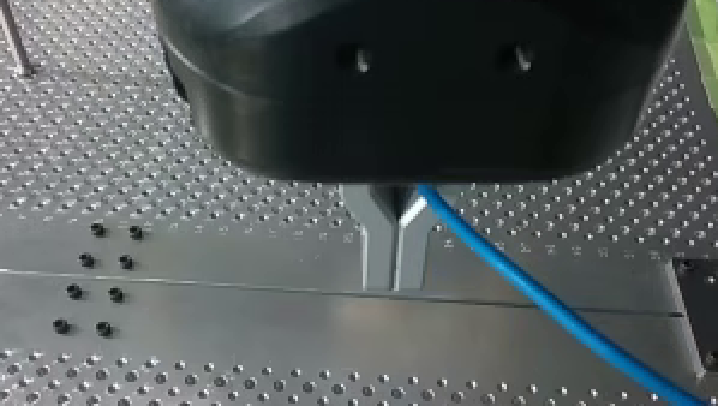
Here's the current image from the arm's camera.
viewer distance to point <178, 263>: 55.2 cm.
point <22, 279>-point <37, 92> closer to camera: Point <22, 279>.
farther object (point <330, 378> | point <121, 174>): Point <121, 174>.
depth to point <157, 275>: 54.4 cm.
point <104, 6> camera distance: 78.0 cm.
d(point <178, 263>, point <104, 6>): 36.7 cm.
